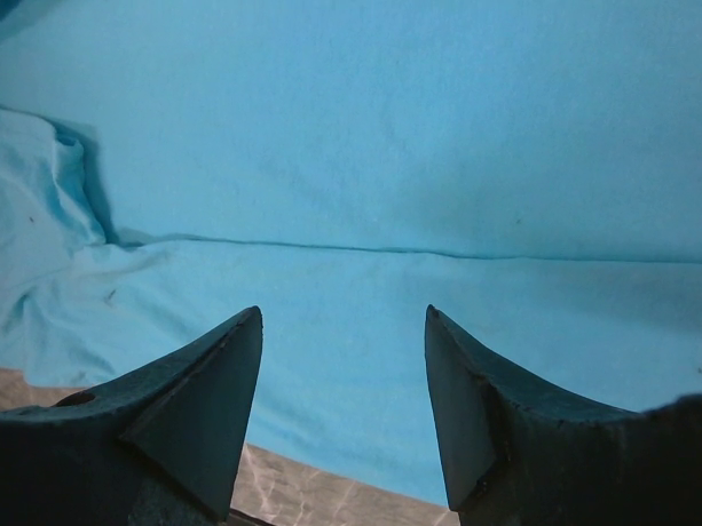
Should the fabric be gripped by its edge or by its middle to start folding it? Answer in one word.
Edge

I'd like the distance from the camera to the turquoise cloth located at column 383, row 140. In centimetres, please.
19.5 centimetres.

What's the range from the camera to point column 100, row 126 (centimetres)?
26.0 centimetres.

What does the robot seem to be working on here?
It seems to be about to handle or fold a piece of blue fabric.

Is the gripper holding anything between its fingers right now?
No, the gripper's fingers are open with nothing held between them.

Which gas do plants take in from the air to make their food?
Carbon dioxide

Depth of point column 152, row 366 from the viewer (centimetres)?
9.6 centimetres.

